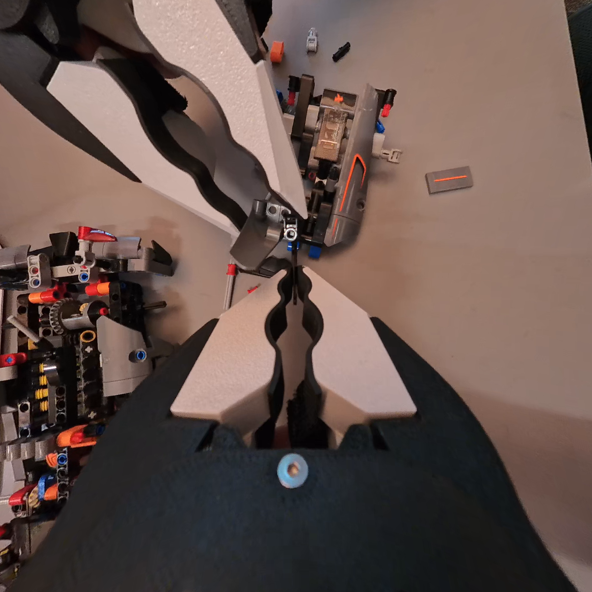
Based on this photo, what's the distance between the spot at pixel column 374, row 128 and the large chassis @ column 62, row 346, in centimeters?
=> 25.2 cm
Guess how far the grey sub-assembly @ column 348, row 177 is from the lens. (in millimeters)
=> 160 mm
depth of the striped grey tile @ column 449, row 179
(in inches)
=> 7.5 in
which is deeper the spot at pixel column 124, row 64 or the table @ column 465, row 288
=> the table @ column 465, row 288
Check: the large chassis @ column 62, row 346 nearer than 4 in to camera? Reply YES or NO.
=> NO
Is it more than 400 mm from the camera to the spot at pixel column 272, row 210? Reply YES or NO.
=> NO
